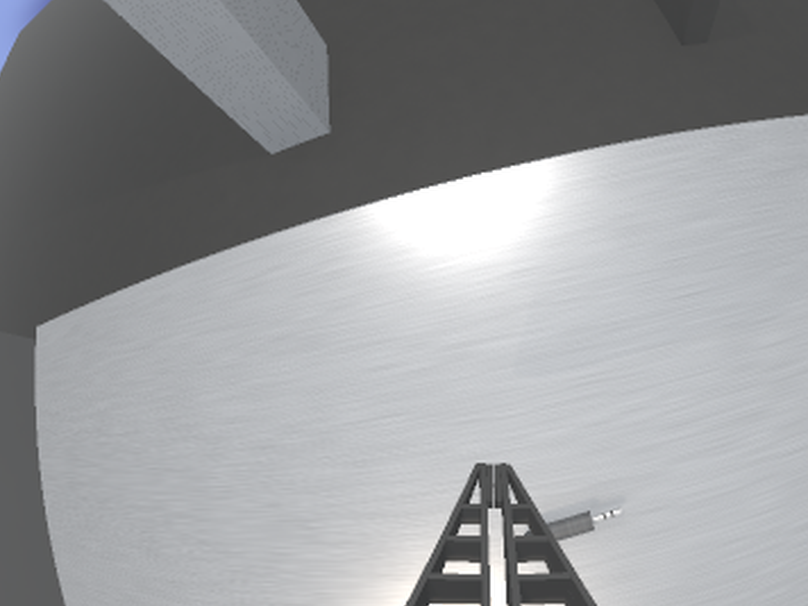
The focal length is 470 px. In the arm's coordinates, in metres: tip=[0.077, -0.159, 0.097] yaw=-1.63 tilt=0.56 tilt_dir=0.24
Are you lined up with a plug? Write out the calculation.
Plug: at (577, 523)
Where the gripper would land: (504, 456)
Error right in the picture ≈ 0.034 m
Error up in the picture ≈ -0.029 m
Picture right, in the arm's axes = (cos(yaw), sin(yaw)) = (cos(-1.63), sin(-1.63)) = (-0.059, -0.998)
Picture up, in the arm's axes = (-sin(yaw), cos(yaw)) = (0.998, -0.059)
Move = error right × picture right + error up × picture up = 0.034 × (-0.059, -0.998) + (-0.029) × (0.998, -0.059) = (-0.031, -0.032) m
Target = tip + move = (0.077, -0.159) + (-0.031, -0.032) = (0.046, -0.191) m
Length of the move = √((-0.031)² + (-0.032)²) = 0.045 m
Lined up (within 0.02 m)? 0.045 ≥ 0.02, so no
